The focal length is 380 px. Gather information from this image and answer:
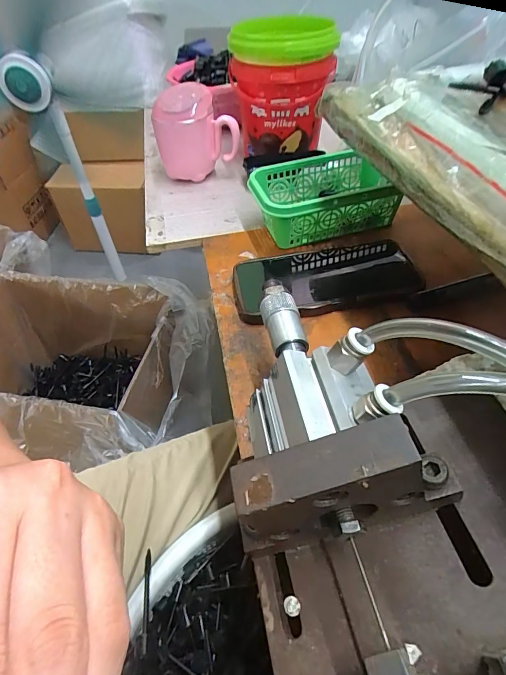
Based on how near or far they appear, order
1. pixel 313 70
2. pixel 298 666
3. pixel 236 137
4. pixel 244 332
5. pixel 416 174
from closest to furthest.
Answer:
pixel 298 666 → pixel 416 174 → pixel 244 332 → pixel 313 70 → pixel 236 137

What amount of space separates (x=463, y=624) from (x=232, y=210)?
424 millimetres

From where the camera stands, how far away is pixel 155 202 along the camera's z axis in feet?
1.633

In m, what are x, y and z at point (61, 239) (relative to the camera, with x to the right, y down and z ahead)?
(-0.863, -0.440, 1.681)

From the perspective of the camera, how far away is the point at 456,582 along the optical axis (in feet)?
0.545

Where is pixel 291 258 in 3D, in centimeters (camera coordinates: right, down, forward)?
(4.1, -8.3, 40.1)

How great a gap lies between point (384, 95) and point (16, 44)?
2.880 feet

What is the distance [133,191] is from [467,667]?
4.889 feet

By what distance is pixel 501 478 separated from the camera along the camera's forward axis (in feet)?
0.599

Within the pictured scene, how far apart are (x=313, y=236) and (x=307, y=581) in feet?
1.027

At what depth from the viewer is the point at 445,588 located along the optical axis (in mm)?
166

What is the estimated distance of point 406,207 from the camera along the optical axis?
0.444 m

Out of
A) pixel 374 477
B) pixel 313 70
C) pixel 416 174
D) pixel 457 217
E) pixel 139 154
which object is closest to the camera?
pixel 374 477

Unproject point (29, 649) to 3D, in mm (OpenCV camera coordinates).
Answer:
(-53, 74, 91)

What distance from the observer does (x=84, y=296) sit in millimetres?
833

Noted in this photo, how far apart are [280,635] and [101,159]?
4.981 ft

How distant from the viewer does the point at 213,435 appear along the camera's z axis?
458 mm

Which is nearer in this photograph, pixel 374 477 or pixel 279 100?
pixel 374 477

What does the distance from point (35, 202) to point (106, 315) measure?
114.3 centimetres

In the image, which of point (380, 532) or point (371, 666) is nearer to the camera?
point (371, 666)

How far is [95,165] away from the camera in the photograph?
138.1 centimetres

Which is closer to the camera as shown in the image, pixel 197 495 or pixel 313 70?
pixel 197 495

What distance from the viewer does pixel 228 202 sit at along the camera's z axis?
1.582ft
